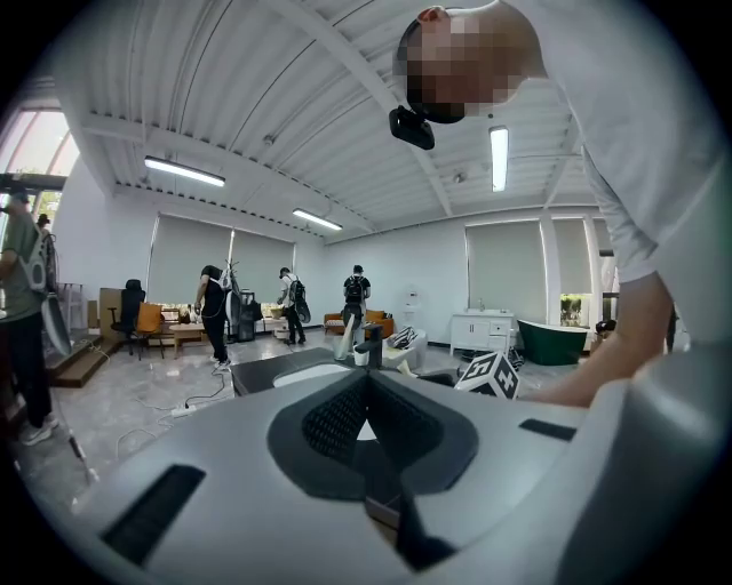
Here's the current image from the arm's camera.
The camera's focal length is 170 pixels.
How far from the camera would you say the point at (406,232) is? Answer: Somewhere near 3941 millimeters.
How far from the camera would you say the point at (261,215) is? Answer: Somewhere near 3584 millimeters.
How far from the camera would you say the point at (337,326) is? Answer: Somewhere near 4155 millimeters.
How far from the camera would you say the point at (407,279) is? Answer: Somewhere near 3882 millimeters.
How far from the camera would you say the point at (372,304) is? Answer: Somewhere near 4370 millimeters.
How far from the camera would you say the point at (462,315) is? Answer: Somewhere near 2710 millimeters.
